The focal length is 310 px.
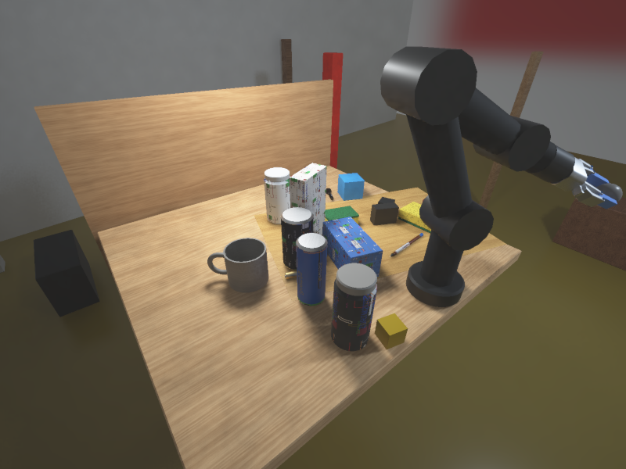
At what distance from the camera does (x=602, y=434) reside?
1.142 metres

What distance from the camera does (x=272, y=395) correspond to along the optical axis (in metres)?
0.430

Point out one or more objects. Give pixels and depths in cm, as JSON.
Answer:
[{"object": "box", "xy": [384, 213], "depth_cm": 79.8}, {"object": "jar", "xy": [353, 306], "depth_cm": 42.9}, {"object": "can", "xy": [293, 229], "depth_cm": 59.6}]

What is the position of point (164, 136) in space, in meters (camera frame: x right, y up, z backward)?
(-0.380, 0.252, -0.783)

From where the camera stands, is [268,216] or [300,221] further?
[268,216]

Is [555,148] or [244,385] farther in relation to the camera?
[555,148]

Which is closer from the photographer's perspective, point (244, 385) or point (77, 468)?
point (244, 385)

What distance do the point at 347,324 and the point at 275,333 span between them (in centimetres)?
13.7

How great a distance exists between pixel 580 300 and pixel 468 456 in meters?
1.225

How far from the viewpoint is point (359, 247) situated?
612 millimetres

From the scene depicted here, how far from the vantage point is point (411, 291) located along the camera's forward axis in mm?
592

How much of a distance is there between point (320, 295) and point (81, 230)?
7.998 feet

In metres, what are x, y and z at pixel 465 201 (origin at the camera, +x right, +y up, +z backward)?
(0.235, 0.051, -0.469)

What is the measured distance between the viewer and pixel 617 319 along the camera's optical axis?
5.282 feet

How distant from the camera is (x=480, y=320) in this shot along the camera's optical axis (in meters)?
1.592

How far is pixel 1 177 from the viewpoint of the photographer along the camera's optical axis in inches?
79.63

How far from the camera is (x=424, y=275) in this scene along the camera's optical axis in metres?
0.579

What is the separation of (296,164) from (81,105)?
61.5 cm
